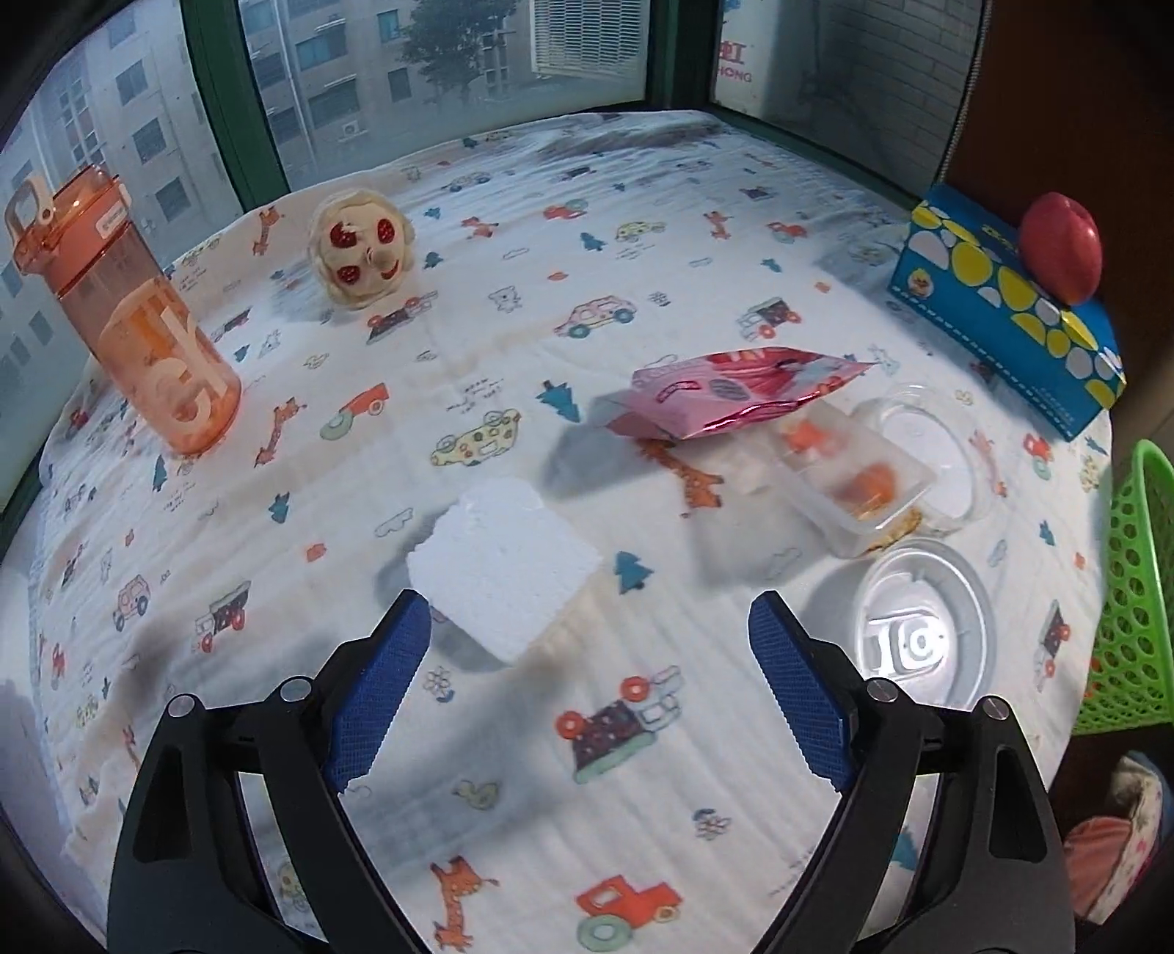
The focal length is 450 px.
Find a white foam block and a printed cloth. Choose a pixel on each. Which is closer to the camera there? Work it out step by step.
White foam block: pixel (499, 564), depth ~ 16.5 cm
Printed cloth: pixel (585, 249), depth ~ 31.6 cm
Depths: 16.5 < 31.6
Closer to the camera: white foam block
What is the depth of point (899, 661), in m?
0.159
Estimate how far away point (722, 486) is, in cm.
21.0
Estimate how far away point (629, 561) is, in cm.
19.2
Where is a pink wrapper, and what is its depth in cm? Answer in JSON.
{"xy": [703, 395], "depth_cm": 18.4}
